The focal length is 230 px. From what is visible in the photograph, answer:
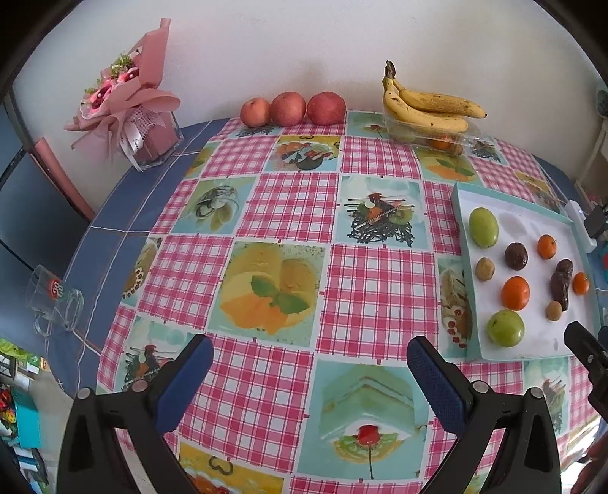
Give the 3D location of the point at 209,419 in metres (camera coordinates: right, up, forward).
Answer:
(-0.097, -0.150, 0.181)

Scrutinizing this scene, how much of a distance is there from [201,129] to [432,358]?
2.189 feet

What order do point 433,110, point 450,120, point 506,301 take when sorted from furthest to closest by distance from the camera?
point 433,110 → point 450,120 → point 506,301

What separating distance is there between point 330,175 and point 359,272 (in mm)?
162

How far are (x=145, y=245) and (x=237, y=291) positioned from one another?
199mm

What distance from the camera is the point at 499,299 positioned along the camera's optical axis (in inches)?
8.02

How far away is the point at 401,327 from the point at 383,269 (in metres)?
0.067

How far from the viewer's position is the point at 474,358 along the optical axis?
16.8cm

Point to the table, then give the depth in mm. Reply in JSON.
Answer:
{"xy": [125, 212], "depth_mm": 366}

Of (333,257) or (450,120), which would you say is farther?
(450,120)

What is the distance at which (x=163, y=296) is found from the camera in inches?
10.22

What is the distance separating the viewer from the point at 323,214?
0.963ft

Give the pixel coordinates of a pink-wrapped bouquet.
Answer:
(127, 95)

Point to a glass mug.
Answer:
[53,304]

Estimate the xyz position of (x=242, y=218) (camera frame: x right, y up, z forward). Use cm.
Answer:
(-8.9, 6.7, 30.7)

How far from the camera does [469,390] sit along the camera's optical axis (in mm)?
58

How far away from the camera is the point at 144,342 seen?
0.754ft

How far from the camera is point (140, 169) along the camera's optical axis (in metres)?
0.443

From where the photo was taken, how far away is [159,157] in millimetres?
428

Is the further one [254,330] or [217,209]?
[217,209]
